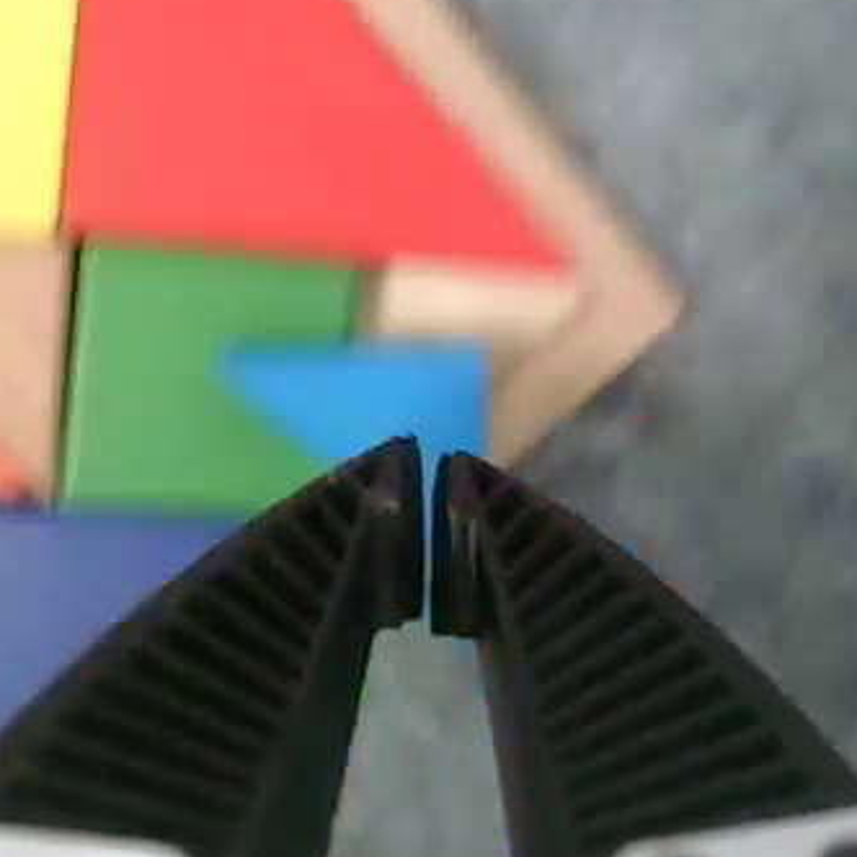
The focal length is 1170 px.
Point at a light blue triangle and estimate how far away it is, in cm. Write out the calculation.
Position in the image: (362, 398)
Endpoints: (246, 409), (483, 409)
Size in pixels = 483 - 246 = 237 px
Real size ≈ 3.1 cm
Depth = focal length × real size / size in pixels = 1170 × 3.1 / 237 = 15.3 cm
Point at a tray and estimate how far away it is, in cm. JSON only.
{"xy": [471, 94], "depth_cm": 16.5}
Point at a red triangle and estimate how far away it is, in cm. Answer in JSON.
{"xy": [223, 89], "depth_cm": 15.8}
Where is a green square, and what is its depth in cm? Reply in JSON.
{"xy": [161, 373], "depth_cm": 15.3}
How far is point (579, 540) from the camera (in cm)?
10.9
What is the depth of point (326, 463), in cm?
15.5
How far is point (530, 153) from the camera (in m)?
0.17
